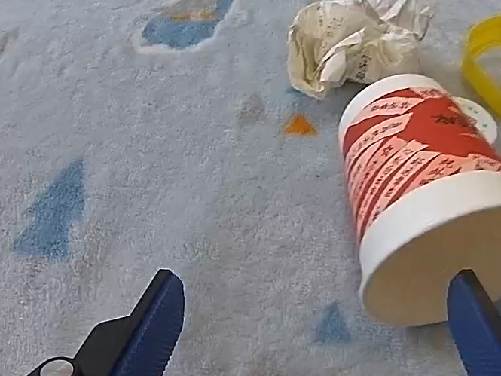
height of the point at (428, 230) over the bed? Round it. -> 6 cm
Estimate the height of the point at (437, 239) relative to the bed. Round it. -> 6 cm
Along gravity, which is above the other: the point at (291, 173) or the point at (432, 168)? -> The point at (432, 168)
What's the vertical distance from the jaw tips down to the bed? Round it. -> 4 cm
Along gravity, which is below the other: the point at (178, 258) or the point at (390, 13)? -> The point at (178, 258)
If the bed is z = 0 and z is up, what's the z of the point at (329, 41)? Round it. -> 3 cm
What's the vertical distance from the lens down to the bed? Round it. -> 16 cm
